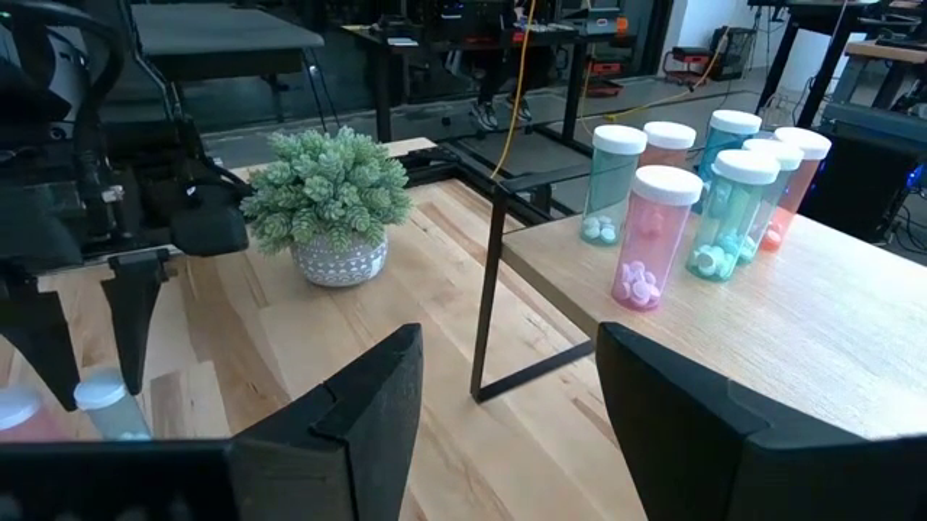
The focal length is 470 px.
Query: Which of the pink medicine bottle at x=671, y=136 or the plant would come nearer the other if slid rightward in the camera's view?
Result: The plant.
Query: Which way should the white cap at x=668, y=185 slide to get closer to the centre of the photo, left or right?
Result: Left.
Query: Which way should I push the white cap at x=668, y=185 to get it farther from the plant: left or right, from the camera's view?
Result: Right.
